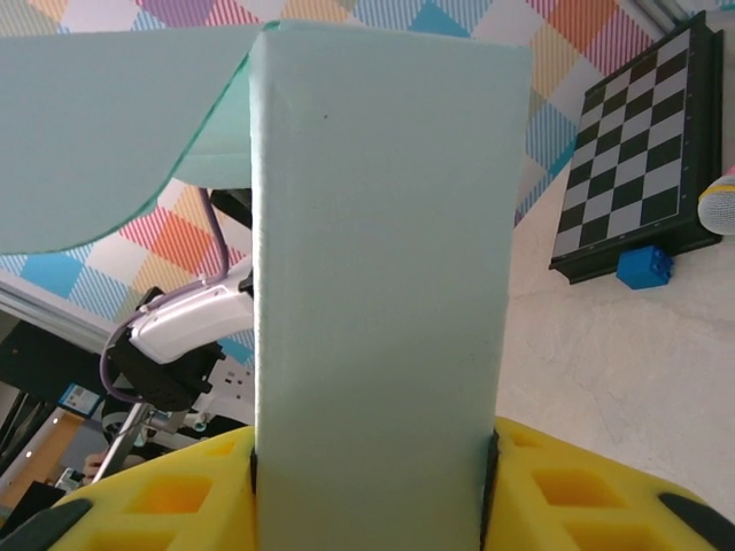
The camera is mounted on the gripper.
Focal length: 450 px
[request] Measure how far the spot at pixel (547, 394) and the spot at pixel (469, 171) are from each other. In mm, please. Digits only.
[reply] 534
[request] Estimate the distance between the camera and the spot at pixel (258, 170). In mm, please. Digits only.
[reply] 67
[request] I'd like the distance from the camera to the spot at pixel (547, 394). In mm, please. Digits only.
[reply] 537
